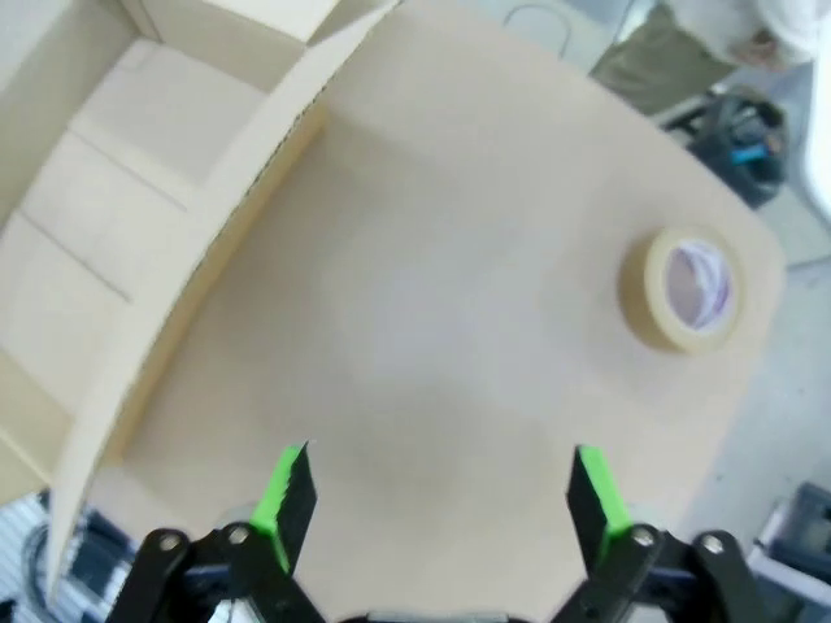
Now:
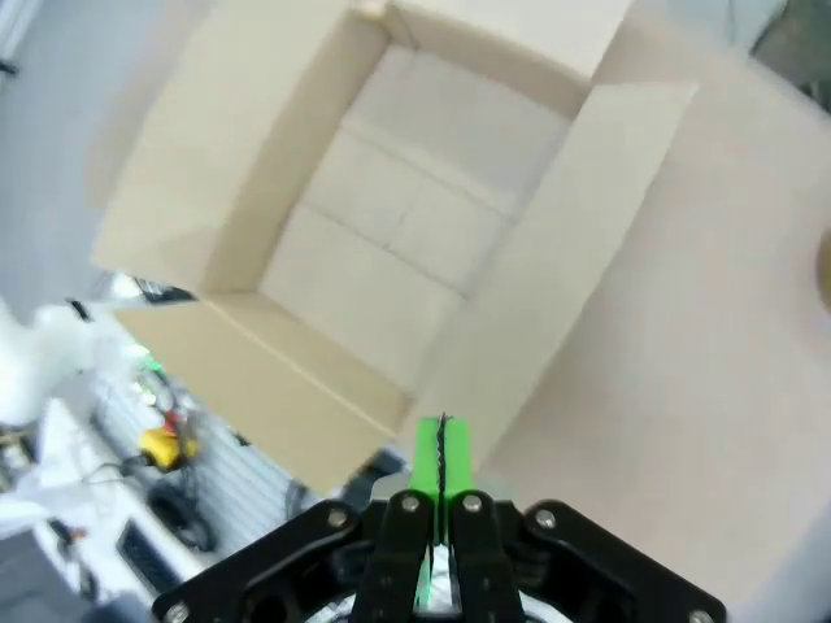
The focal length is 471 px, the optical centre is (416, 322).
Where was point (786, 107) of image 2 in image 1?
[585, 103]
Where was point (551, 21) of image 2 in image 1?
out of view
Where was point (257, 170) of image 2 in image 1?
out of view
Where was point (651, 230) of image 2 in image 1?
[391, 241]
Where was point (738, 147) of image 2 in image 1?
[516, 145]
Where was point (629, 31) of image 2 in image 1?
[396, 21]
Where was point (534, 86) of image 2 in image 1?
[263, 72]
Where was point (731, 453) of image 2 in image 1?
[516, 520]
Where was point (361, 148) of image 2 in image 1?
[81, 150]
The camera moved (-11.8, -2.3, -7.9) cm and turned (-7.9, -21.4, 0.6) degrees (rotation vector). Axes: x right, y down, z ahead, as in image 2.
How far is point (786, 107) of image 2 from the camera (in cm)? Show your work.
In image 1: (585, 103)
Lens distortion: too large to triangulate
Depth by eye ≈ 35.7 cm
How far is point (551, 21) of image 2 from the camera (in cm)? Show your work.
In image 1: out of view, so can't triangulate
Depth by eye ≈ 32.2 cm
